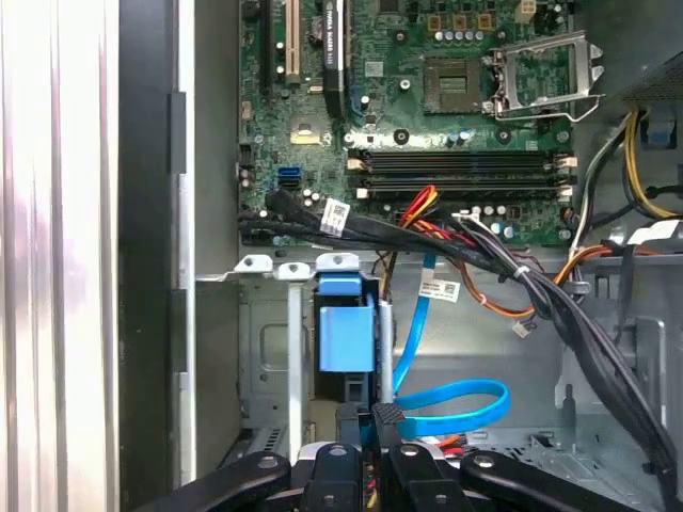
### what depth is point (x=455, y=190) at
0.297 metres or so.

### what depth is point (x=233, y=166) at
0.298 metres or so.

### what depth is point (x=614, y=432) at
0.271 metres or so.

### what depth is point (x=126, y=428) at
0.155 metres or so.

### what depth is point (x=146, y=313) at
0.156 metres or so.

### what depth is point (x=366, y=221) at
0.236 metres or so.

